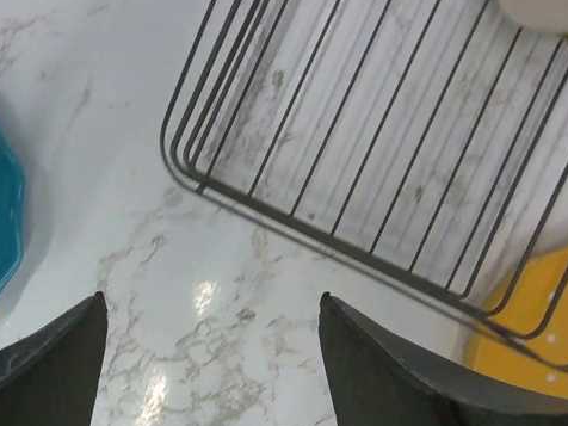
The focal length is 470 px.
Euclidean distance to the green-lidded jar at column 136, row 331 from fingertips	No green-lidded jar visible
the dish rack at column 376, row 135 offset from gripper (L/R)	Right 113 millimeters
